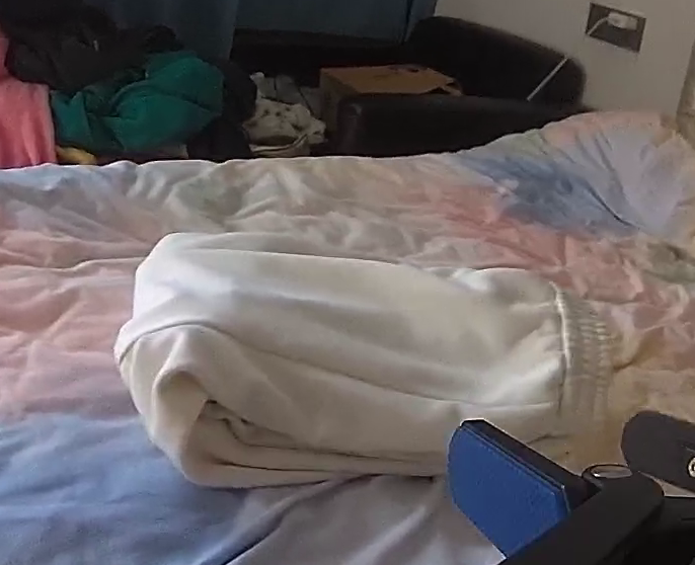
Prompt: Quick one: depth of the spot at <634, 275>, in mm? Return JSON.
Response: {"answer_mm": 982}

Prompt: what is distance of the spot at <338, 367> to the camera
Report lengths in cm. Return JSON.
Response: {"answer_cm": 52.9}

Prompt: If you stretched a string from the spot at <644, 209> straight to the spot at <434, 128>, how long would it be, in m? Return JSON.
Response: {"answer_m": 0.538}

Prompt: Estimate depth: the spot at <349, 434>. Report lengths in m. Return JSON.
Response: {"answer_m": 0.507}

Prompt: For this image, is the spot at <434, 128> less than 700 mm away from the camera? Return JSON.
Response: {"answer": false}

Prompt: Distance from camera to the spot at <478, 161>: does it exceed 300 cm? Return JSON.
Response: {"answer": false}

